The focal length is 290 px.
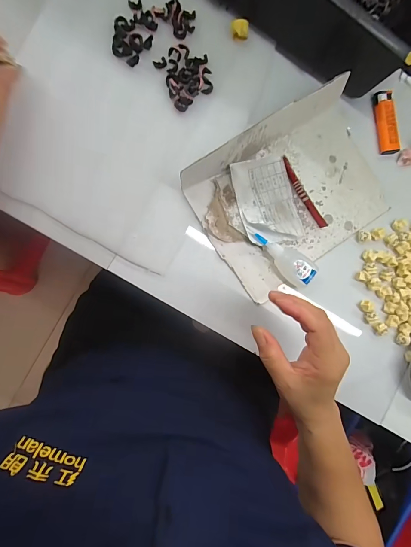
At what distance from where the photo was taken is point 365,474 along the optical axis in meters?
0.613

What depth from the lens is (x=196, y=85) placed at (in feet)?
1.155

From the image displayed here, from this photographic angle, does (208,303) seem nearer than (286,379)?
No

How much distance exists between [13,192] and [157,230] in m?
0.152

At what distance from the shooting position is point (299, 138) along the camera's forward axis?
1.232ft

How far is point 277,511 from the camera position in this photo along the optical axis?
0.231m

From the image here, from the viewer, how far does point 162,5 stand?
13.65 inches

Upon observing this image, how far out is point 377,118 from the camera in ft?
1.289

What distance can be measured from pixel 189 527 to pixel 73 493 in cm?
8.1

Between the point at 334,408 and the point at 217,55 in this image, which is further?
the point at 217,55

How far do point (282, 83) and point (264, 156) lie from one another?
10.1cm

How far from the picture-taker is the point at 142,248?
0.343 meters

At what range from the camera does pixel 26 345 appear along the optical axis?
2.264 feet

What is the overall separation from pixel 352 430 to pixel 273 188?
22.93 inches

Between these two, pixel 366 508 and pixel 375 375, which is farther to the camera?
pixel 375 375

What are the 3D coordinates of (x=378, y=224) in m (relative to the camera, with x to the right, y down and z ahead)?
(0.231, -0.066, 0.393)

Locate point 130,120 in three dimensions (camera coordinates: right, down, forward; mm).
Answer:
(-87, -178, 343)

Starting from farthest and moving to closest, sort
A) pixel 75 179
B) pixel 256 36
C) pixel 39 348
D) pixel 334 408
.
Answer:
pixel 39 348 → pixel 256 36 → pixel 75 179 → pixel 334 408

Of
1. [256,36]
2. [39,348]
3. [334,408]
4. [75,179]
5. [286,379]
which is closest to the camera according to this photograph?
[286,379]

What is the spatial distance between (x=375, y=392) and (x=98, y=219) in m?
0.414

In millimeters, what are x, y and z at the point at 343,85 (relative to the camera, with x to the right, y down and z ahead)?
(168, -229, 359)

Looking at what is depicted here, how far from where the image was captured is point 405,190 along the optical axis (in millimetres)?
402

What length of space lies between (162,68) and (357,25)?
0.210 metres
